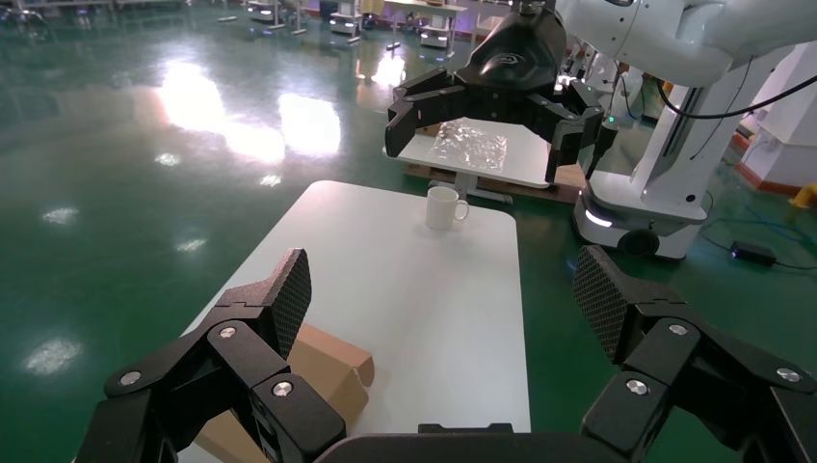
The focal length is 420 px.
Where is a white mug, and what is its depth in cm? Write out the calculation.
Position in the image: (442, 206)
Opposite edges: (447, 188), (447, 229)
Span in the image = 229 - 188 = 41 px
Actual span: about 8.4 cm
Distance = focal length * actual span / span in the image = 420 * 8.4 / 41 = 86.0 cm
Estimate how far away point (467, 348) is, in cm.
63.9
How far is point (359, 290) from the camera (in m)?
0.728
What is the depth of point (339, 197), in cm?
96.2
